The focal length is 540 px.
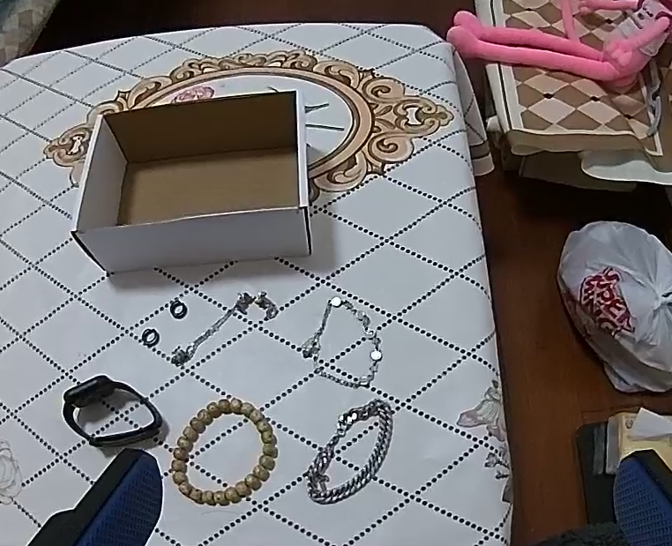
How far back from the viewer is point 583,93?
823 mm

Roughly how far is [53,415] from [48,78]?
1.322 feet

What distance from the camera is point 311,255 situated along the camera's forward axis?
0.441 m

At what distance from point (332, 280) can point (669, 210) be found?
31.96 inches

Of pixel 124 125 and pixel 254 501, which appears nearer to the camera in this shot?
pixel 254 501

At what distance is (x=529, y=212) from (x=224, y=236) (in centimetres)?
73.3

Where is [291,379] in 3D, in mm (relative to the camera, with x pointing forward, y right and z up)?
(395, -33, -78)

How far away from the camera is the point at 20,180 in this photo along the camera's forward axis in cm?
49.0

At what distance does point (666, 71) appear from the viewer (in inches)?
30.90

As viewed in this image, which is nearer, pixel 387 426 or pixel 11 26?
pixel 387 426

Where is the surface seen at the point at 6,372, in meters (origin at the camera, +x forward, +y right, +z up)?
(0.399, -0.284, -0.080)

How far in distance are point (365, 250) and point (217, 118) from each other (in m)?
0.174

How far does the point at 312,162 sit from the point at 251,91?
0.116 m

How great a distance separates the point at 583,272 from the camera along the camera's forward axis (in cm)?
79.0

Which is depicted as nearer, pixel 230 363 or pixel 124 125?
pixel 230 363

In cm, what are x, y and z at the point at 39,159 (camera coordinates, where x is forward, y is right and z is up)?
(50.1, -31.2, 12.1)

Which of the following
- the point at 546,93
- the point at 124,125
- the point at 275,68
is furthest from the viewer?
the point at 546,93

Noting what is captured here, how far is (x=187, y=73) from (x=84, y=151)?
0.450 ft

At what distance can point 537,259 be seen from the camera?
934 mm

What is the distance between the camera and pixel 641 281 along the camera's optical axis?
0.725 m

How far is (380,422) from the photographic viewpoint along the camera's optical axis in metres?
0.376

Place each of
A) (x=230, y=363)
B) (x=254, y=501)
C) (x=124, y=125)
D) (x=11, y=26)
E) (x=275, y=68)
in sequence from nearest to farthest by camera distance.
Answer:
(x=254, y=501), (x=230, y=363), (x=124, y=125), (x=275, y=68), (x=11, y=26)

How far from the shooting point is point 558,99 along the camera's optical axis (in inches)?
32.29
